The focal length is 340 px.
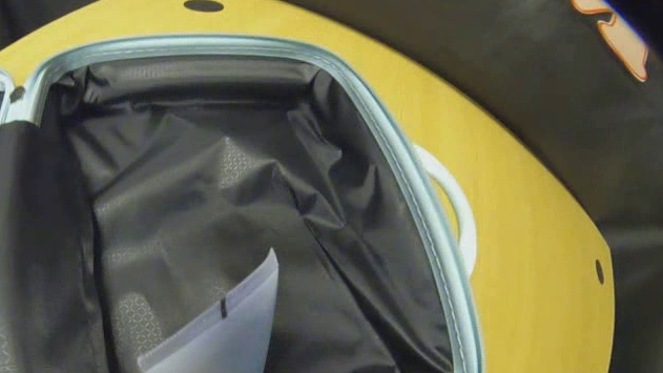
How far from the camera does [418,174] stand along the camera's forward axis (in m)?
0.21

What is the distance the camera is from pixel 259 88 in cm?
25.0

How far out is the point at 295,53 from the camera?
0.25 meters

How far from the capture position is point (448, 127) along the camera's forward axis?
43.7cm

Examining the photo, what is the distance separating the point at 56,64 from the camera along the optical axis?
147 millimetres

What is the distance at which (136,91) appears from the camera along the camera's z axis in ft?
0.65

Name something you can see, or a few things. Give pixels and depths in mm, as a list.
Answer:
- small pale suitcase (441, 233): 192 mm

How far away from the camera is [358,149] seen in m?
0.24

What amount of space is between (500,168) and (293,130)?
0.34 m

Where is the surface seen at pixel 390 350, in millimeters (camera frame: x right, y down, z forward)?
(46, 117, 197)

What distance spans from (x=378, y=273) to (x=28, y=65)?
384 millimetres

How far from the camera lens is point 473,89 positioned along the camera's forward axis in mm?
504

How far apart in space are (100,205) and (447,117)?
43.6 centimetres

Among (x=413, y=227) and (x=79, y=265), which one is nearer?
(x=79, y=265)

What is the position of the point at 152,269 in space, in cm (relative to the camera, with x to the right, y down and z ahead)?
(-10.1, 5.2, 16.6)

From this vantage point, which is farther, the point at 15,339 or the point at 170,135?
the point at 170,135

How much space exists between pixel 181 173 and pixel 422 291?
0.574 feet

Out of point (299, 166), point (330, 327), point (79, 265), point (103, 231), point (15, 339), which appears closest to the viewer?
point (15, 339)
